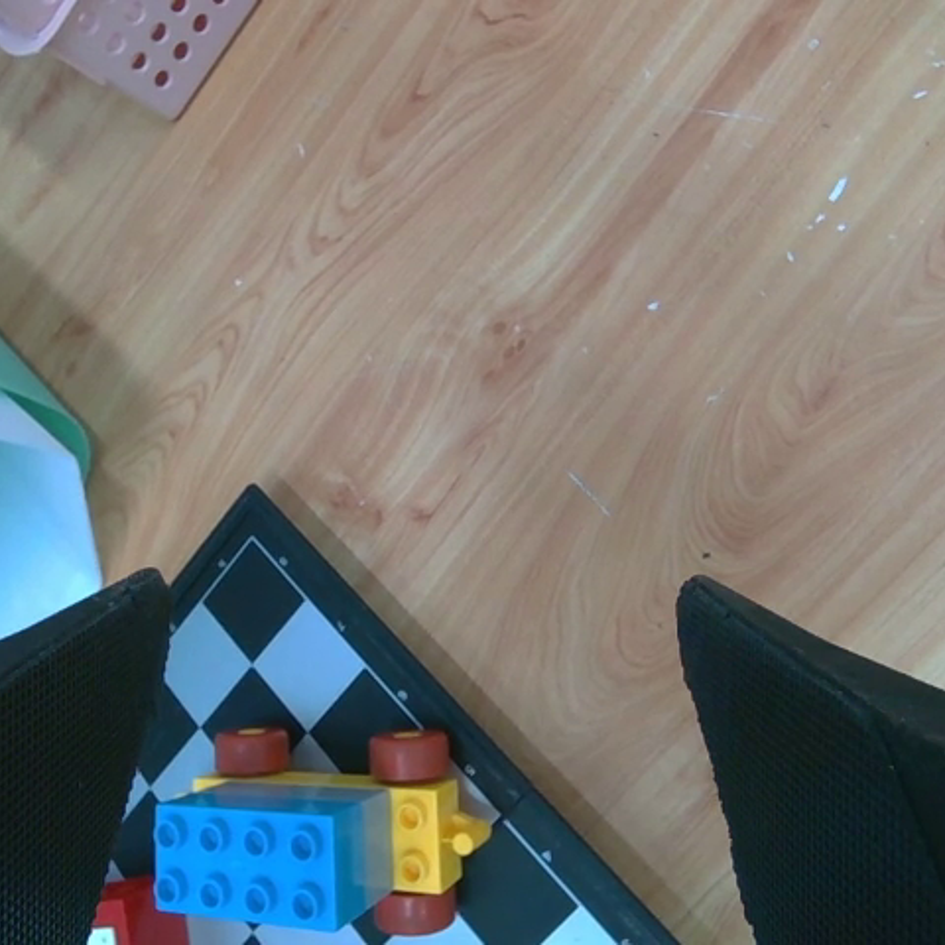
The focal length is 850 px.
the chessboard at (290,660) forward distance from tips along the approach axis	2.9 inches
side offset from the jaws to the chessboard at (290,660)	left: 2.1 inches
